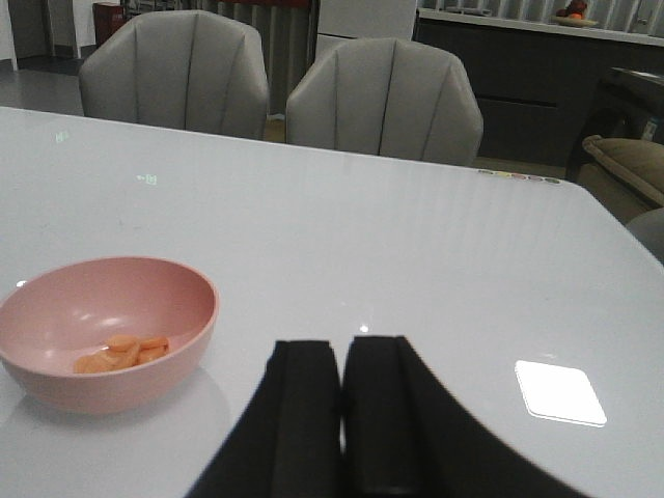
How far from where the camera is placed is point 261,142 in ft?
2.979

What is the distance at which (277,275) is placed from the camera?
1.646 feet

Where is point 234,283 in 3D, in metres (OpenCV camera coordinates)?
(-0.088, 0.044, 0.479)

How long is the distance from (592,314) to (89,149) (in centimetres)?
70.3

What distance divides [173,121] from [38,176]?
2.569 ft

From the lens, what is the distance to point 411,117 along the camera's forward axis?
129.4 cm

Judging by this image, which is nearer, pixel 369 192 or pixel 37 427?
pixel 37 427

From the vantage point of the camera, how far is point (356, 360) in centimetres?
10.9

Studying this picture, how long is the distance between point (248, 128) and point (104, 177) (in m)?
0.650

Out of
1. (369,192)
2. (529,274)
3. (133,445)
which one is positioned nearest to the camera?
(133,445)

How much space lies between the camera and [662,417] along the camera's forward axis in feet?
1.247

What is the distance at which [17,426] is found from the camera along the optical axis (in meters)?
0.310

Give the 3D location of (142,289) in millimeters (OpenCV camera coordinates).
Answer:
(-143, 41, 394)

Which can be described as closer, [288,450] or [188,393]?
[288,450]

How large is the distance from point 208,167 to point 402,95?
27.51 inches

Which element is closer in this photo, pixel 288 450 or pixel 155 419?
pixel 288 450

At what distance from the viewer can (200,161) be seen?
781 millimetres

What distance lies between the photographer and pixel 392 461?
0.082m

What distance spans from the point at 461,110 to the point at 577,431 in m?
0.965

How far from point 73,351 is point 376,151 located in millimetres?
1076

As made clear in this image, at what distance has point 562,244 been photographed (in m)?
0.644

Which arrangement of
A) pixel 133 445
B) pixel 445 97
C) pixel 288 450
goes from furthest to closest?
pixel 445 97, pixel 133 445, pixel 288 450

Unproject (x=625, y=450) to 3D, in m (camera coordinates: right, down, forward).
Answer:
(0.199, 0.144, 0.347)
